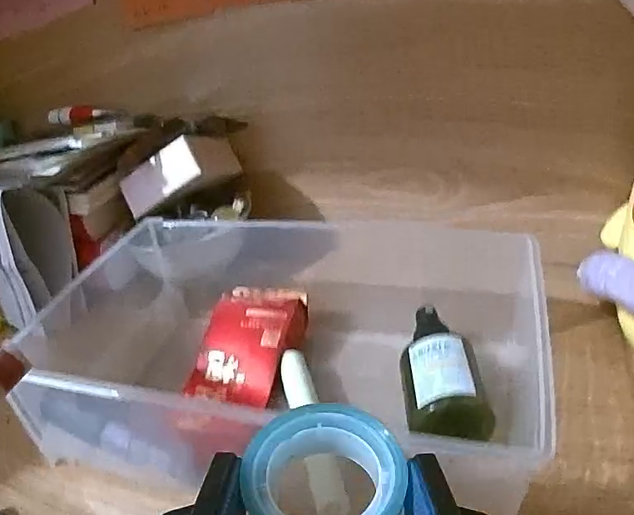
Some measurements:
<question>From where the camera sits, does the dark green bottle seen at (443,378) lie nearer than the white tube seen at (301,378)?</question>
<answer>Yes.</answer>
<question>Distance of the blue tape roll seen at (326,498) from the lens (centimetres)? Roughly is fine.</question>
<answer>20 centimetres.</answer>
<question>Give me the range from the camera to the red box seen at (247,344). I need it in centimetres. Roughly is fine.</question>
<answer>30 centimetres.</answer>
